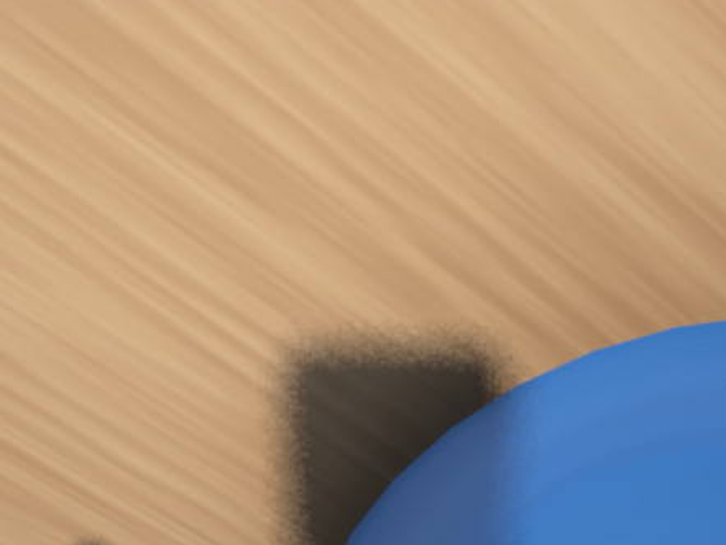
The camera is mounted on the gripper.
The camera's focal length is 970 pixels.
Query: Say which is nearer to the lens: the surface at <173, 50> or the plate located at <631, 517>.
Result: It's the surface at <173, 50>.
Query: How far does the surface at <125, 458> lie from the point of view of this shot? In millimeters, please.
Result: Somewhere near 219 millimeters.
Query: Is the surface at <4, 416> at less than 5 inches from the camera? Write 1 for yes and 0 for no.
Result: 0
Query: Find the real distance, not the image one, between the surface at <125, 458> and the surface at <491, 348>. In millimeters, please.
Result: Somewhere around 86 millimeters.
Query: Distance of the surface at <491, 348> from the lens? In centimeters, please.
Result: 21 centimeters or so.
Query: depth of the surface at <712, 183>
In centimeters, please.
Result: Depth: 20 centimeters.
